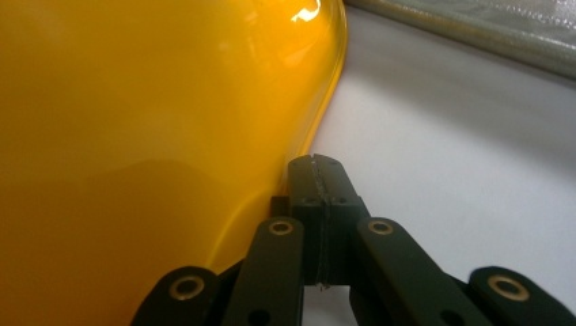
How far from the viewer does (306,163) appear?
0.345 ft

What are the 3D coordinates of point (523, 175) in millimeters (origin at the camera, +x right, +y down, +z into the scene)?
(86, 5, 107)

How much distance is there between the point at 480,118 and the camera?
4.73 inches

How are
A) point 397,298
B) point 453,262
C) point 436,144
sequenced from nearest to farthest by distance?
point 397,298 → point 453,262 → point 436,144

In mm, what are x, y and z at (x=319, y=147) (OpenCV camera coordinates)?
(12, -6, 114)

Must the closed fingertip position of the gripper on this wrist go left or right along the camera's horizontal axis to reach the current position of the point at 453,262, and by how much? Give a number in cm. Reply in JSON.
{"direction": "right", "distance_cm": 4.6}

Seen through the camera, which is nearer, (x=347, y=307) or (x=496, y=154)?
(x=347, y=307)

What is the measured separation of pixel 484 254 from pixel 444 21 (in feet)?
0.368

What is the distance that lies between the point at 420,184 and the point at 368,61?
0.221ft

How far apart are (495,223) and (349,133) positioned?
0.203 feet

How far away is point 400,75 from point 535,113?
0.055 metres

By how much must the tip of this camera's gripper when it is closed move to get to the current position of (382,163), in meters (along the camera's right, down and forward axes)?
(0.029, -0.006, 0.007)

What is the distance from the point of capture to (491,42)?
13.5cm

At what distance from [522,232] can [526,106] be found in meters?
0.054

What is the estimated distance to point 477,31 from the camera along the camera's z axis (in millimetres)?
138

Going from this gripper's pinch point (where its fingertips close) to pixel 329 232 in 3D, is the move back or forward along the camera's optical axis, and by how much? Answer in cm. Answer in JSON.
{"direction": "back", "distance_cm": 3.6}

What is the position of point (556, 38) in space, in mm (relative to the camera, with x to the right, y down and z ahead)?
(116, -53, 126)

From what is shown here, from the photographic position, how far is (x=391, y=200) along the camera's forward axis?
111 mm

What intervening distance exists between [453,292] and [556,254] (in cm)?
7.2

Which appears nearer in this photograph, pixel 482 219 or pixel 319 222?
pixel 319 222

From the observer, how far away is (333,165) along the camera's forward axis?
0.372ft

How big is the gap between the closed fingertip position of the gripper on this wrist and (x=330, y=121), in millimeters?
31

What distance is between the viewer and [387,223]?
0.237ft

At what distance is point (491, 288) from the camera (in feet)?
0.178

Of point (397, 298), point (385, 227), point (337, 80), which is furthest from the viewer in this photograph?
point (337, 80)

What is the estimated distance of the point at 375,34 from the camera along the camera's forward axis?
15.3 cm
